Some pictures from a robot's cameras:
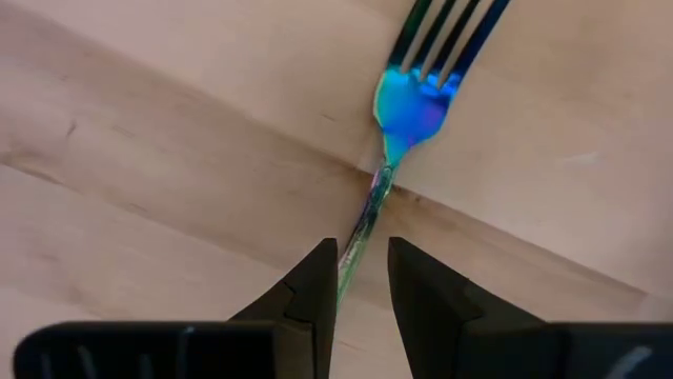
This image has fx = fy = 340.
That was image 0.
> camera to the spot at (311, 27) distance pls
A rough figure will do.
about 10 cm
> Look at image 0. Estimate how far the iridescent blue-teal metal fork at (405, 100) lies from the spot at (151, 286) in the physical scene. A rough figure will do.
about 11 cm
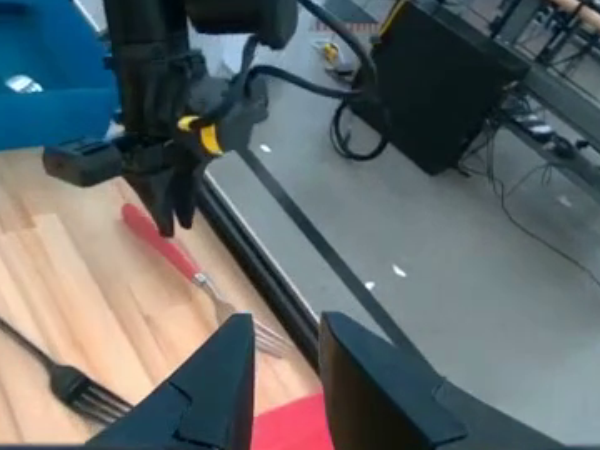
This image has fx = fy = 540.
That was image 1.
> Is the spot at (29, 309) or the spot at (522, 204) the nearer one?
the spot at (29, 309)
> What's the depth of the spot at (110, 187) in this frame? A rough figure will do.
about 50 cm
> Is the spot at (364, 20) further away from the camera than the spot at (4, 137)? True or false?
true
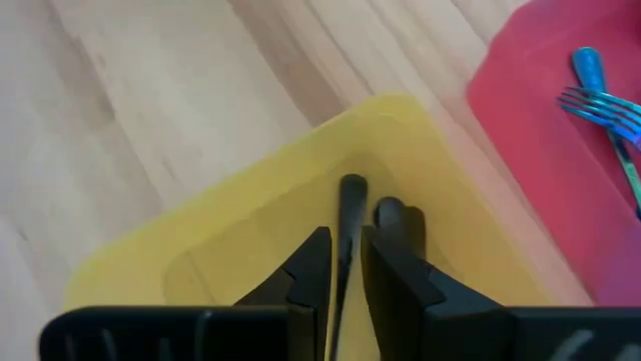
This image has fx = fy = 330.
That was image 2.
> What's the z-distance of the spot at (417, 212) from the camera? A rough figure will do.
about 21 cm
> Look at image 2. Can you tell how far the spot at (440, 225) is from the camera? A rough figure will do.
about 21 cm
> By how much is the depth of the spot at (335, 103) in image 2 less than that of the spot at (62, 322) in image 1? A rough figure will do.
15 cm
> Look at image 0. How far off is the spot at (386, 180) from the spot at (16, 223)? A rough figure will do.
about 13 cm
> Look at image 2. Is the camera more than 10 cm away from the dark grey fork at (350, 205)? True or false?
true
